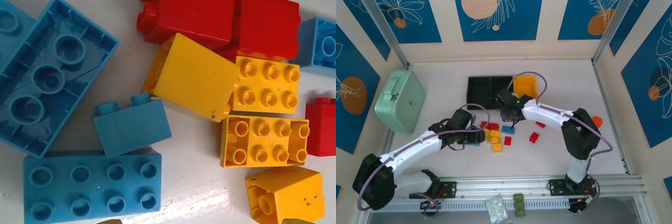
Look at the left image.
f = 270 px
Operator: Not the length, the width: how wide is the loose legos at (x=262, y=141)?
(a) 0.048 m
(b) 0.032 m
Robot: b
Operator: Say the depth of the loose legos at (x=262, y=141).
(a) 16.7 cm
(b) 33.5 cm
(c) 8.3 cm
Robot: a
